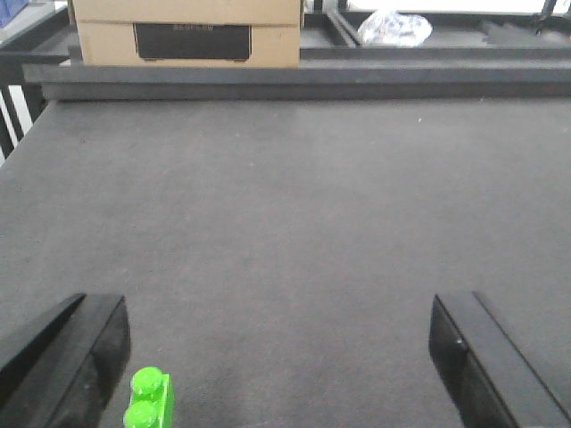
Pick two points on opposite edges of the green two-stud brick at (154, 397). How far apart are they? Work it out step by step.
Physical size ≈ 4.0 cm
Edges: (130, 397), (174, 397)
Size in the image = 174 − 130 = 44 px
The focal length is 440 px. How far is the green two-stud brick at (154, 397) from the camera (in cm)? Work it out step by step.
Depth = focal length × physical size ÷ size in the image = 440 × 4.0 ÷ 44 = 40.0 cm
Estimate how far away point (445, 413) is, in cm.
41.8
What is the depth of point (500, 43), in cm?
162.5
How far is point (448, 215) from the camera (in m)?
0.676
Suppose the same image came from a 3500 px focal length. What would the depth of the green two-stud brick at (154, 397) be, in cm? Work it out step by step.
Depth = focal length × physical size ÷ size in the image = 3500 × 4.0 ÷ 44 = 318.2 cm
